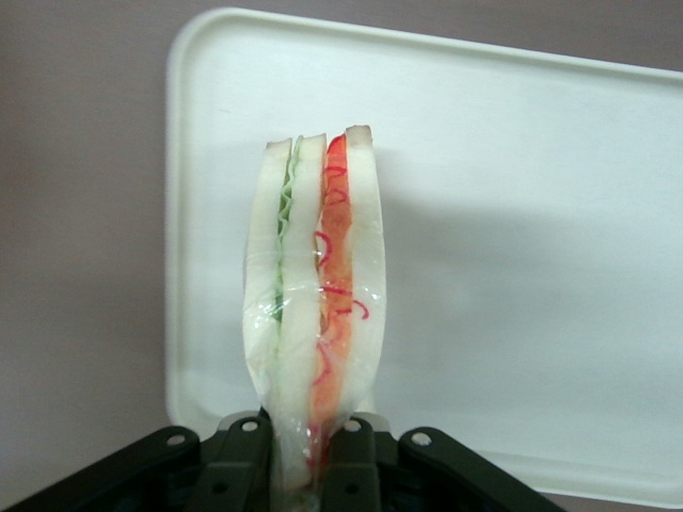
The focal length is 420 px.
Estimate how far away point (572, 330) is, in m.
0.256
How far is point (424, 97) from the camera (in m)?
0.219
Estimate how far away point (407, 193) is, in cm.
23.4
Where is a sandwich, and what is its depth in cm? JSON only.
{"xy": [315, 309], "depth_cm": 13.4}
